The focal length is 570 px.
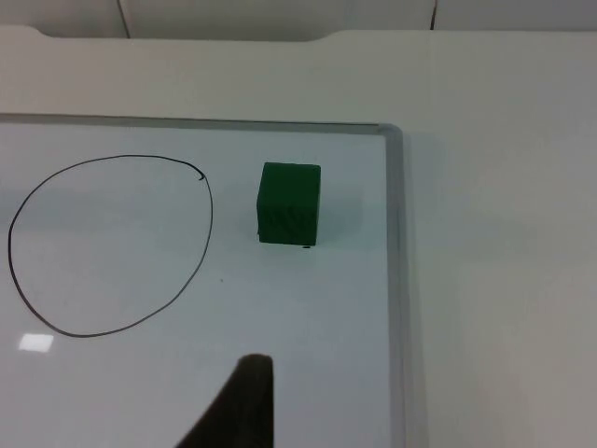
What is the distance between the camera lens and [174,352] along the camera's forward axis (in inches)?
16.62

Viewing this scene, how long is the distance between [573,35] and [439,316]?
1.516 ft

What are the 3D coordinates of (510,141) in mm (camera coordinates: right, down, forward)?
(212, -98, 570)

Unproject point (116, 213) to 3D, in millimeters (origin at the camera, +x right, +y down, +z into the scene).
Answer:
(-165, -24, 518)

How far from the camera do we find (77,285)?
465mm

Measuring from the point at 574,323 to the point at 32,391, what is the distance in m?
0.398

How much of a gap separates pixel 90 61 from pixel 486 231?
1.642 ft

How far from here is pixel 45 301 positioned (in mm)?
456

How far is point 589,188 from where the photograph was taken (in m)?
0.524

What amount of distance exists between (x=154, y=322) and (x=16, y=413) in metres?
0.110

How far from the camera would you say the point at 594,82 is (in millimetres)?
631

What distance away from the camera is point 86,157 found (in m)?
0.570

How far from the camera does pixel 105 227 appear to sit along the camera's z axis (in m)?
0.507

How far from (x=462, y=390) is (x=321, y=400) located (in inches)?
3.87

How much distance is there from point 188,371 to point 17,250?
20.0 centimetres

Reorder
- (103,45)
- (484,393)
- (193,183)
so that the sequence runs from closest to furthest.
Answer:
(484,393)
(193,183)
(103,45)

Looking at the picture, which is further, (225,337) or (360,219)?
(360,219)

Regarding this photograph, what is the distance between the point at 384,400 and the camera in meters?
0.392

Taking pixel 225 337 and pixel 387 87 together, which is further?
pixel 387 87

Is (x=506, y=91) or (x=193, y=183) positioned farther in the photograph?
(x=506, y=91)

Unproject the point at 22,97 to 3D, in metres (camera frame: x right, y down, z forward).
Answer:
(-0.307, -0.160, 0.642)

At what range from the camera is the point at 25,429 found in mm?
387

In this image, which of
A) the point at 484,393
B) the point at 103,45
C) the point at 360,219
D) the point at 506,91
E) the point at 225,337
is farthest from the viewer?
the point at 103,45
